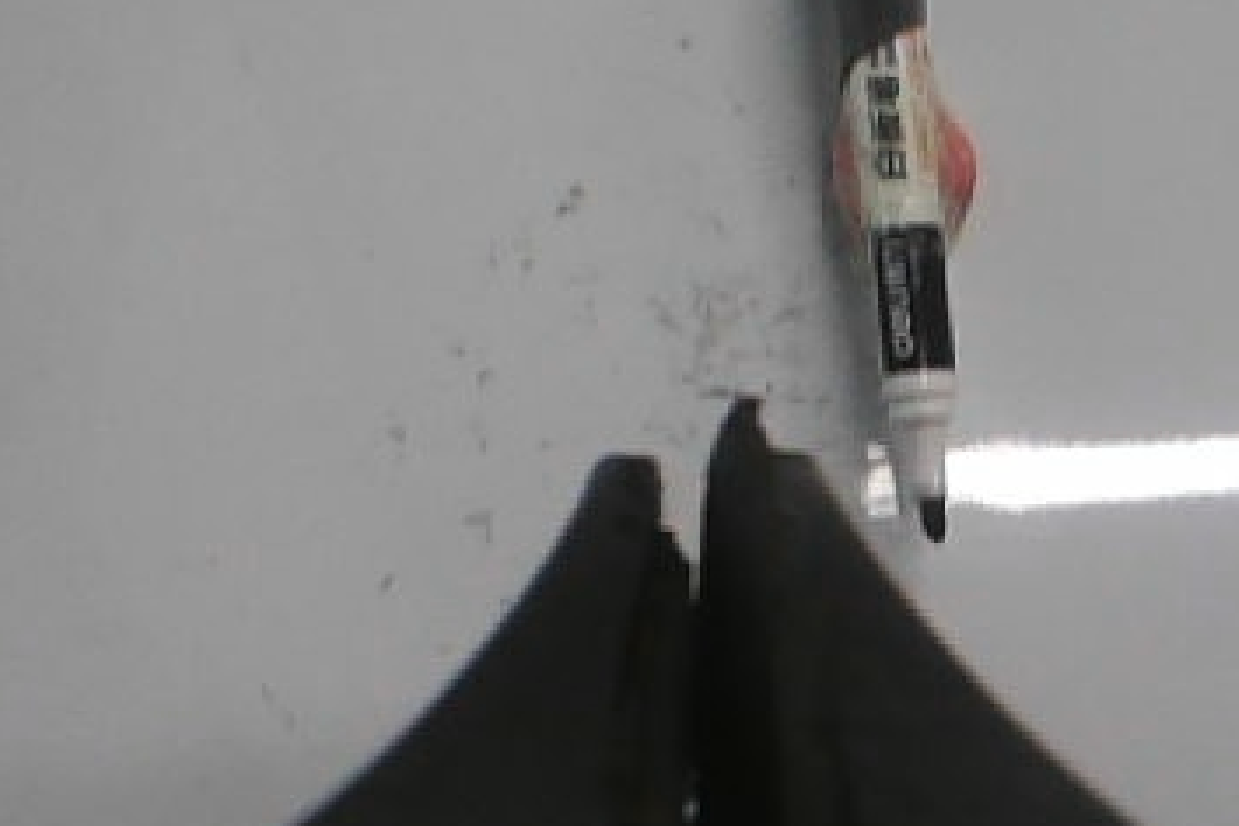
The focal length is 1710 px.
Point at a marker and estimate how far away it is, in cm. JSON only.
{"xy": [901, 141], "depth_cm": 33.1}
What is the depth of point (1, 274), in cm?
35.7
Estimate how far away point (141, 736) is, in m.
0.335
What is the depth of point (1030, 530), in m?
0.341
